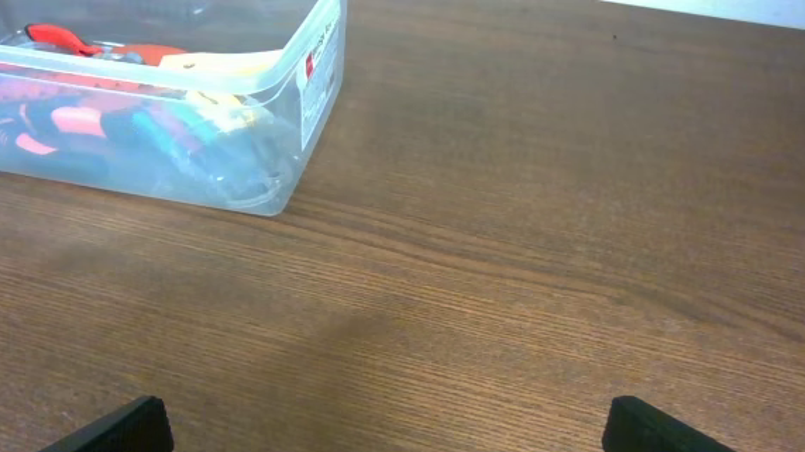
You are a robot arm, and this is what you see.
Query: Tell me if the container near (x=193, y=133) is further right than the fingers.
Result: Nope
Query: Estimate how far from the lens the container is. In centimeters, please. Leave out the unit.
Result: 22.5
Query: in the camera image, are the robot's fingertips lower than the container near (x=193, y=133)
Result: Yep
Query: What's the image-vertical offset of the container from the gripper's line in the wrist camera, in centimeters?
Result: 3.1 up
